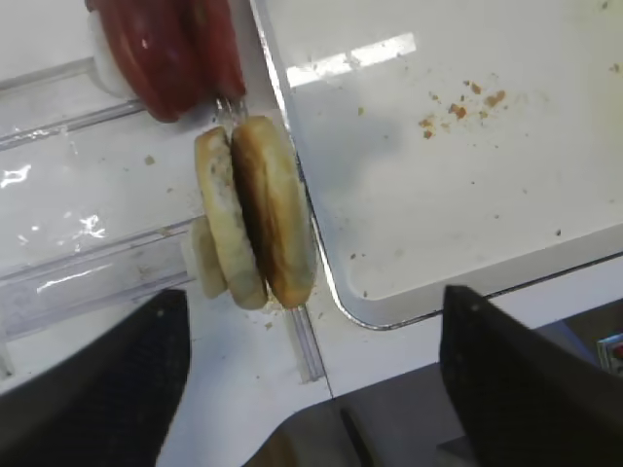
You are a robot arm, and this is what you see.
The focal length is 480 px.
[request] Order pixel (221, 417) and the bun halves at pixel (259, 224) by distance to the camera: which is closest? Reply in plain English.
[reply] The bun halves at pixel (259, 224) is the nearer one.
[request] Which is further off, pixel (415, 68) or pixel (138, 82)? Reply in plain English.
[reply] Pixel (415, 68), it's more distant.
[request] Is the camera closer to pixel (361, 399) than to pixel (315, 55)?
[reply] Nope
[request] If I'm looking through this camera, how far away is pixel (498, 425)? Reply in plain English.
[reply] Approximately 9.0 centimeters.
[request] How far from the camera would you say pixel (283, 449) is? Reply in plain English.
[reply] Roughly 29.8 centimeters from the viewpoint.
